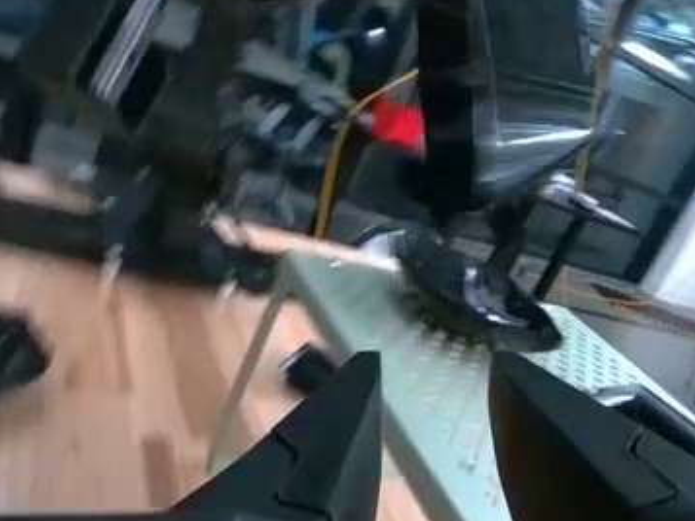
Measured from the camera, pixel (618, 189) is 4.9 m away.
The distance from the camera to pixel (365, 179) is 2.9 m.
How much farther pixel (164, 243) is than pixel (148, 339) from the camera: 0.1 m.
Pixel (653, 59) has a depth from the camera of 4.5 m.
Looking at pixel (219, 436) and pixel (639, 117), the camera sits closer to pixel (219, 436).
